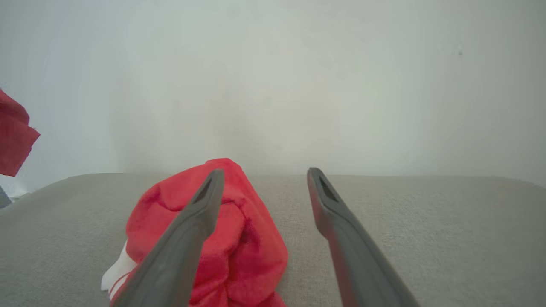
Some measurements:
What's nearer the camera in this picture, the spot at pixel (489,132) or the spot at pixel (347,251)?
The spot at pixel (347,251)
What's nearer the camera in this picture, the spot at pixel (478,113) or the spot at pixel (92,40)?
The spot at pixel (478,113)
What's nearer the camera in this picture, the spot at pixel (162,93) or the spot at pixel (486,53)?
The spot at pixel (486,53)
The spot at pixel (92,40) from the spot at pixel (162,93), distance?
23.4 cm
